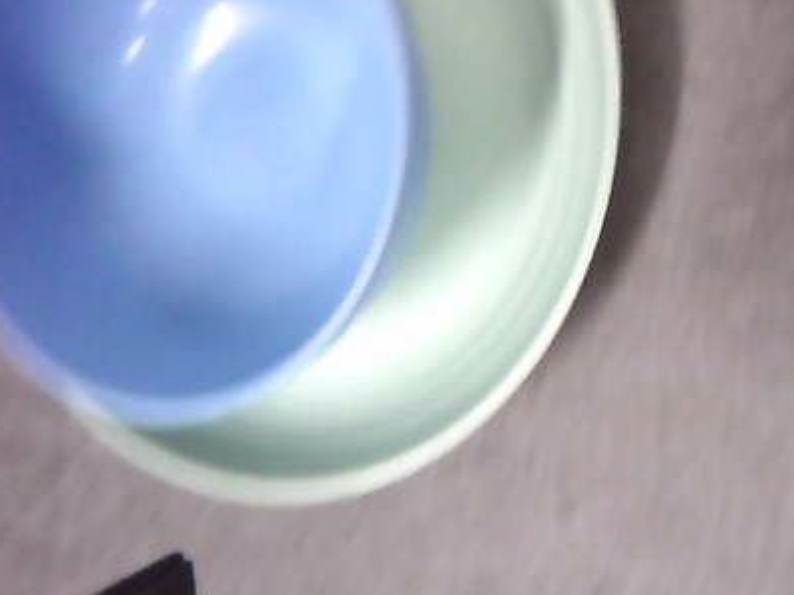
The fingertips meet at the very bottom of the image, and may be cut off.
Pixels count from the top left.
the blue bowl at (171, 145) z-depth: 28 centimetres
the green plate at (502, 145) target offset from the jaw tips: left 0 centimetres; up 4 centimetres; forward 16 centimetres
left or right from the fingertips to the blue bowl at (171, 145): left
